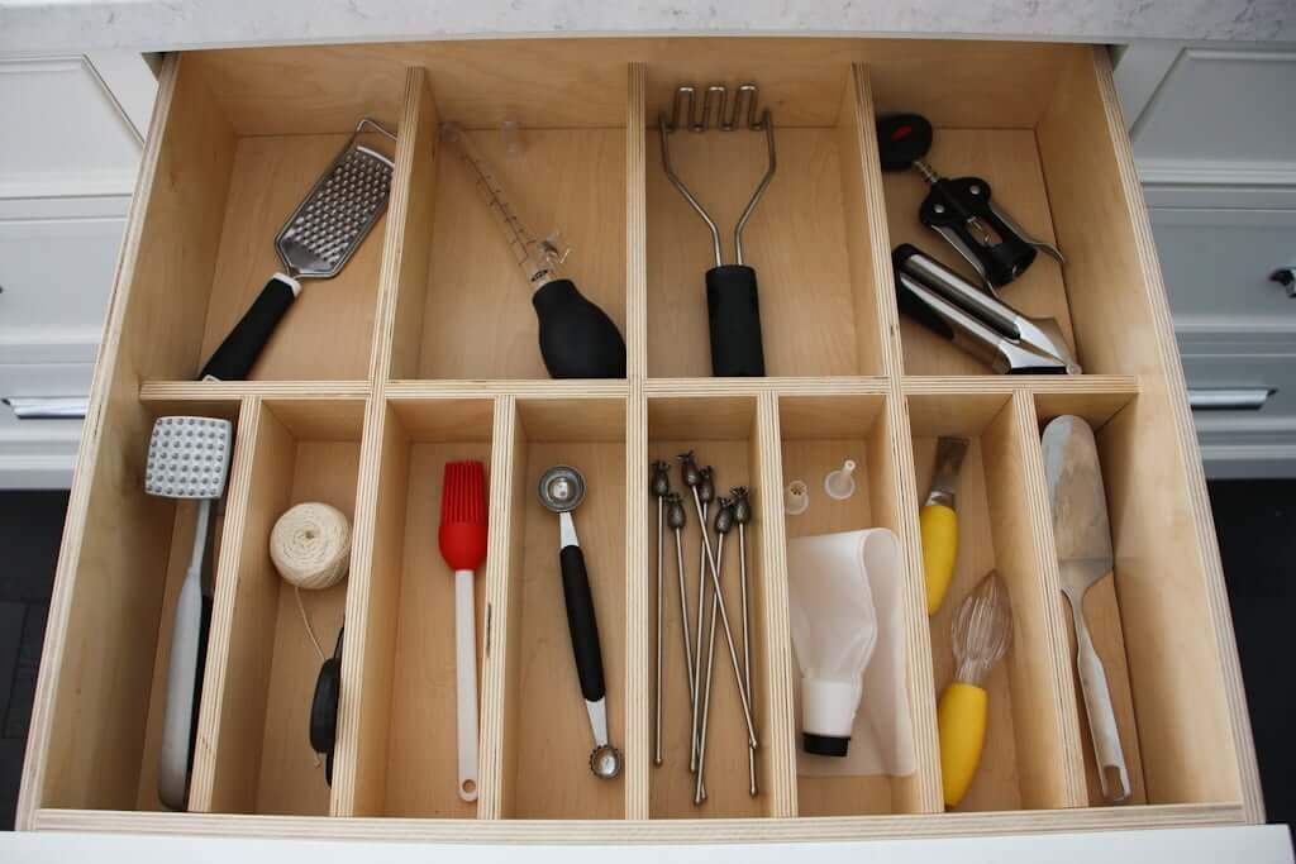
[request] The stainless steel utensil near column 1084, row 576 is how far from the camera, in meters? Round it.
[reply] 0.80
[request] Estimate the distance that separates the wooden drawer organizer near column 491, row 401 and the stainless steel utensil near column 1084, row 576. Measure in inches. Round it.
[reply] 15
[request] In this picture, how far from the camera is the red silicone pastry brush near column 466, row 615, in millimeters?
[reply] 796
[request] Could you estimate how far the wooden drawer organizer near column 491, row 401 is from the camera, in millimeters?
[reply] 791
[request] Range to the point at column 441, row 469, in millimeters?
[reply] 848
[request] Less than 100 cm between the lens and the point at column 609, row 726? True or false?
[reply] True.
